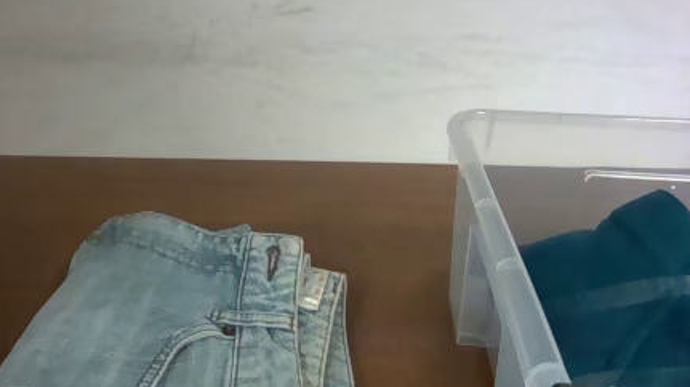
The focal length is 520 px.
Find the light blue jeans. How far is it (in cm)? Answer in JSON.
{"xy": [176, 365], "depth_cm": 29.5}
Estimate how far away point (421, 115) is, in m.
0.60
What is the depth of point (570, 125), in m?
0.35
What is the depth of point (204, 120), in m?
0.62
